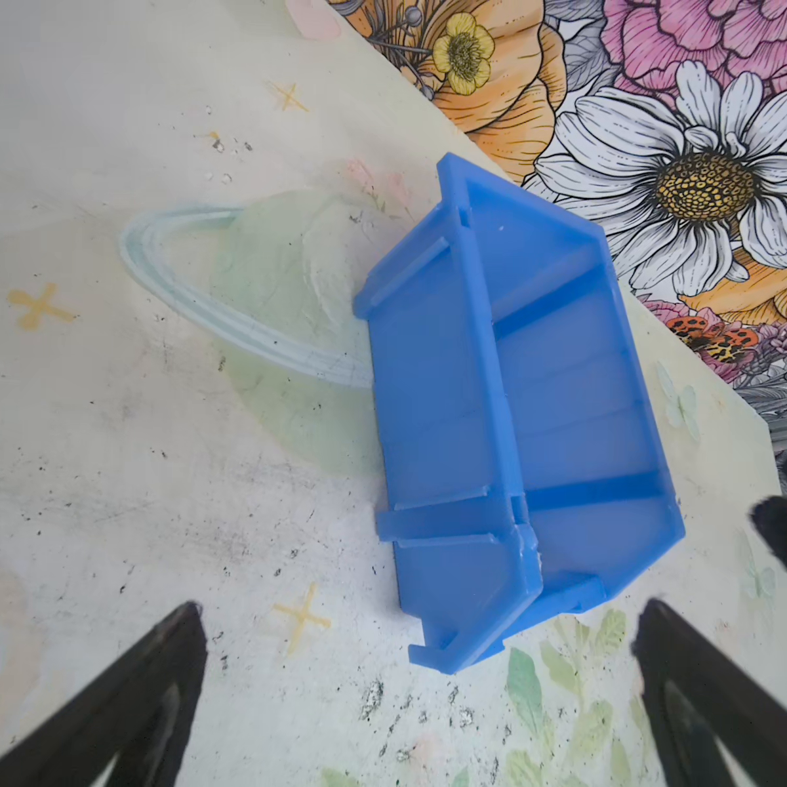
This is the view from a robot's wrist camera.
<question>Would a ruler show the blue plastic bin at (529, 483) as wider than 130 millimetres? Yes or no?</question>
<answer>yes</answer>
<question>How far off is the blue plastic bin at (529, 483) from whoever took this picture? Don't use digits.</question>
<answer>three hundred forty-eight millimetres</answer>
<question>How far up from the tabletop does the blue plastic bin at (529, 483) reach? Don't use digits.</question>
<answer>one hundred thirteen millimetres</answer>
